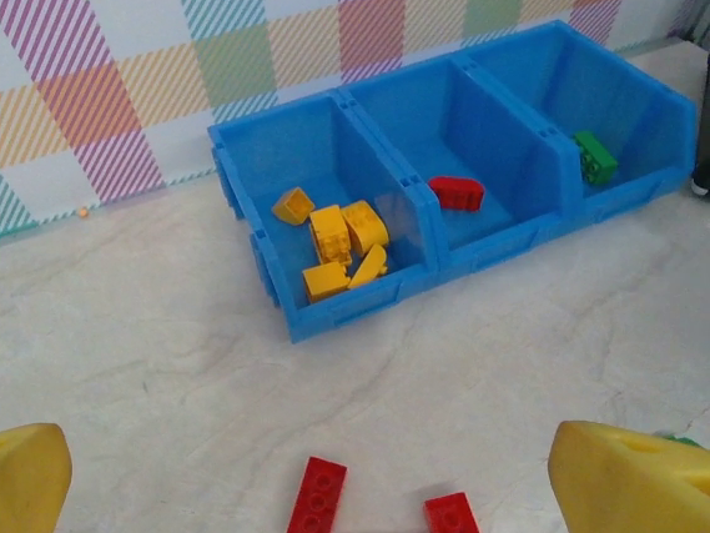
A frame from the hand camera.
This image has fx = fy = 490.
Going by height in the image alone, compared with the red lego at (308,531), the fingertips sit higher.
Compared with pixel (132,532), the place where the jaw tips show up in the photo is higher.
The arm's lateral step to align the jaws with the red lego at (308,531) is 4 mm to the right.
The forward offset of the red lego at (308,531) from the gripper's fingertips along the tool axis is 173 mm.
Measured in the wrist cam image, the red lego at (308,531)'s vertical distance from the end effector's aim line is 268 mm down.
